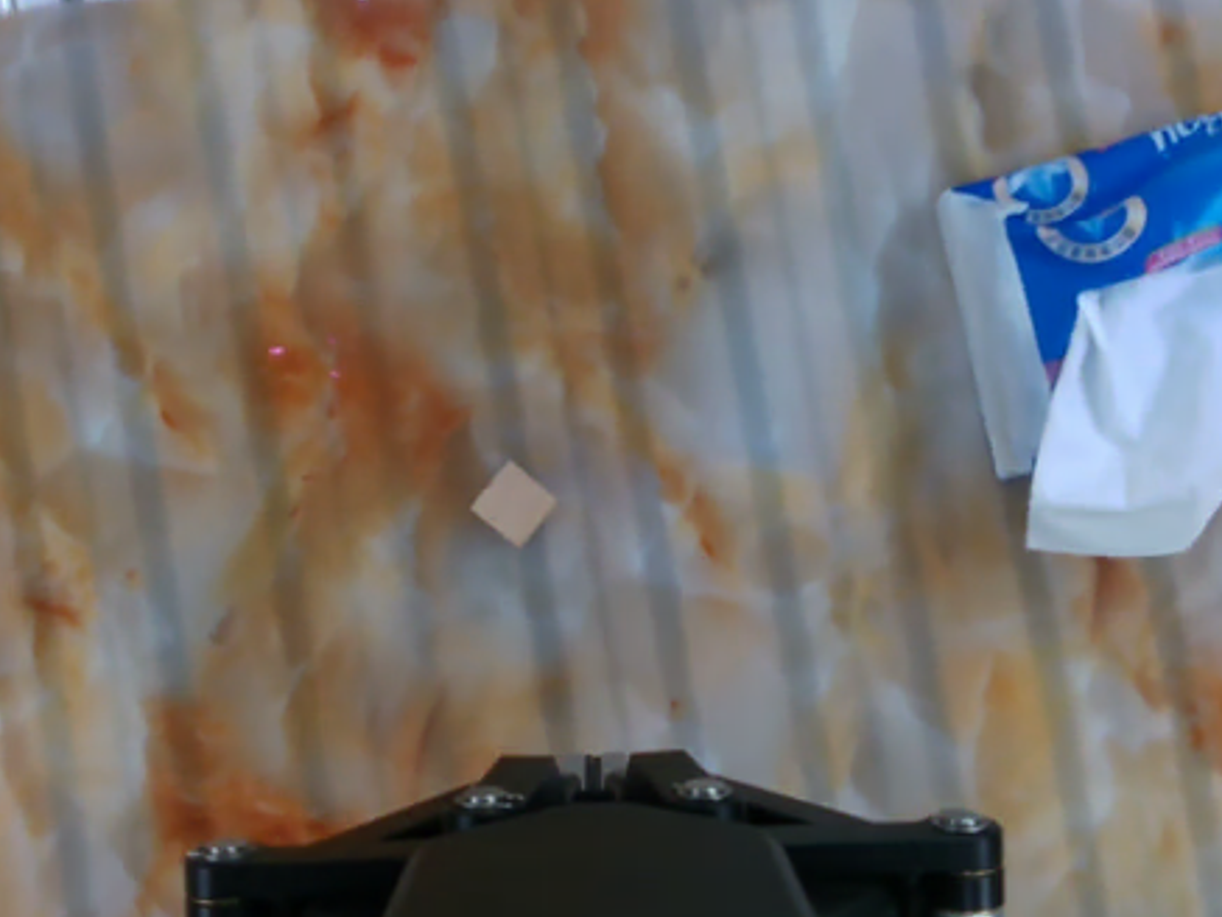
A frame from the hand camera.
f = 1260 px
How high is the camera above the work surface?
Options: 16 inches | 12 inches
16 inches

